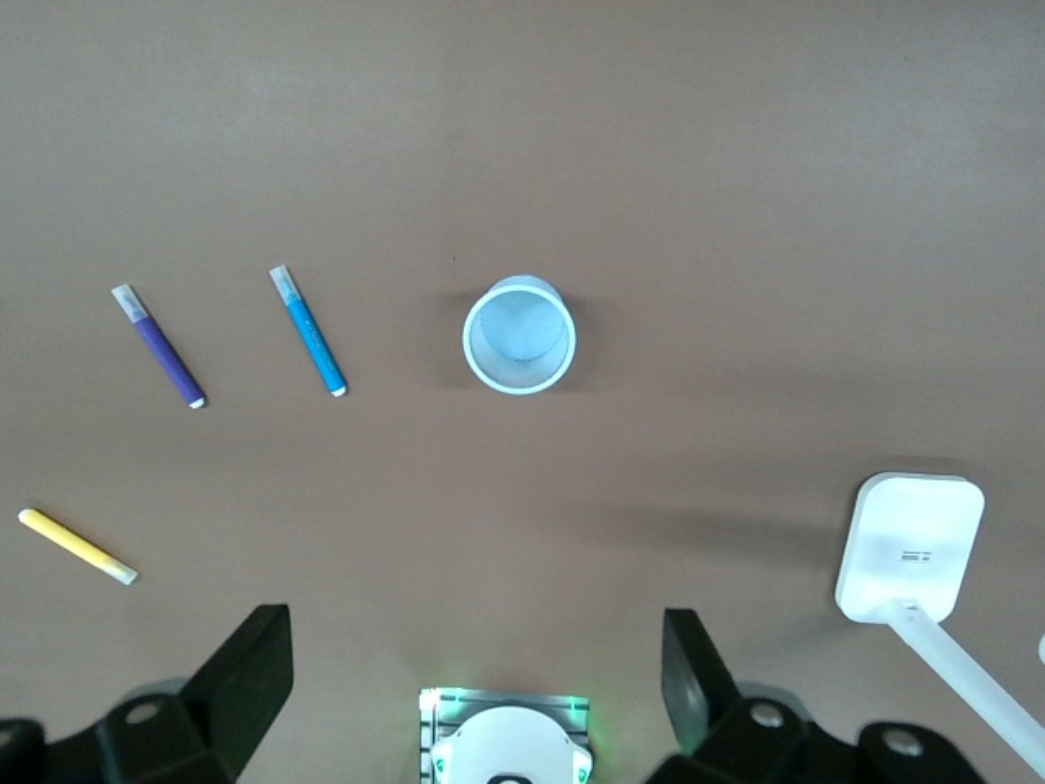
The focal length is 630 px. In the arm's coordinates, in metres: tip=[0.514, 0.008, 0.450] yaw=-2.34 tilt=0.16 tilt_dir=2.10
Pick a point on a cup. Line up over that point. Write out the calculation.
Cup: pixel (520, 334)
Spot straight below the gripper: (529, 332)
Offset right in the image ≈ -0.009 m
Offset up in the image ≈ -0.002 m
Image right, in the arm's axes = (cos(yaw), sin(yaw)) = (cos(-2.34), sin(-2.34)) = (-0.696, -0.718)
Image up, in the arm's axes = (-sin(yaw), cos(yaw)) = (0.718, -0.696)
Move = offset right × image right + offset up × image up = -0.009 × (-0.696, -0.718) + (-0.002) × (0.718, -0.696) = (0.005, 0.008) m
New position = tip + move = (0.514, 0.008) + (0.005, 0.008) = (0.519, 0.016) m
Distance to move = √(0.005² + 0.008²) = 0.009 m
Lined up before moving (within 0.02 m)? 0.009 < 0.02, so yes
